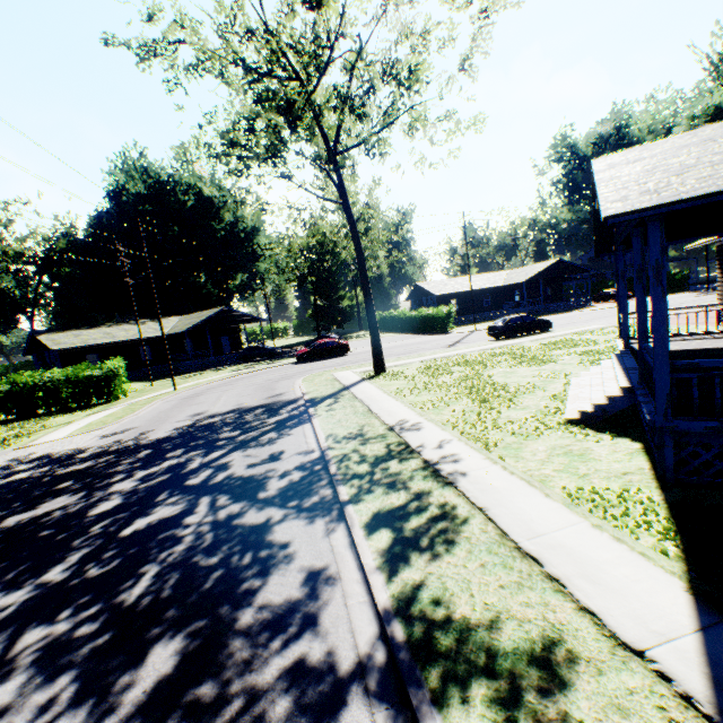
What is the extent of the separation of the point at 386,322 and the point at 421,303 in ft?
24.4

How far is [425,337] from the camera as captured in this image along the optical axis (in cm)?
3850

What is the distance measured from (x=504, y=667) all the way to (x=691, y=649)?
172 cm

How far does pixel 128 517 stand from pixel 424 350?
22892mm

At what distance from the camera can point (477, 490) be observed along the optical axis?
6586mm

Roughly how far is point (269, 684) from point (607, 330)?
27.5m

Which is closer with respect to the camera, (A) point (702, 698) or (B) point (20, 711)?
(A) point (702, 698)

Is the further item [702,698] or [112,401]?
[112,401]

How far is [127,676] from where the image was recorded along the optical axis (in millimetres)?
4031

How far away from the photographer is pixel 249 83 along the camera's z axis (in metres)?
14.2

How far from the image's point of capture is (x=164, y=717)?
3525 millimetres

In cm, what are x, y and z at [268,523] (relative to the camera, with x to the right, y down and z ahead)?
(-174, 302, 674)

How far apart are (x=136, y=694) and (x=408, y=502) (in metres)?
4.33

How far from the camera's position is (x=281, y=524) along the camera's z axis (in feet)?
21.8

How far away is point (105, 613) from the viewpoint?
5.03 metres

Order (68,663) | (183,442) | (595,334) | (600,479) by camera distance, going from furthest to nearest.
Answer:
1. (595,334)
2. (183,442)
3. (600,479)
4. (68,663)

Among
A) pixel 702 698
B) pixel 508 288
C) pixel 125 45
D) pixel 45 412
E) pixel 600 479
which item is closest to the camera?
pixel 702 698

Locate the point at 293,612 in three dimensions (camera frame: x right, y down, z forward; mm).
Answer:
(-866, 3183, 4578)

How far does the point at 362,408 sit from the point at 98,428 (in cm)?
1291

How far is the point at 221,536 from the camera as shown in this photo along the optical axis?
6547mm

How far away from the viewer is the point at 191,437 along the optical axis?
1330 centimetres

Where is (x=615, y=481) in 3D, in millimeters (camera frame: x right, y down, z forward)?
(4481, 2126, 6387)
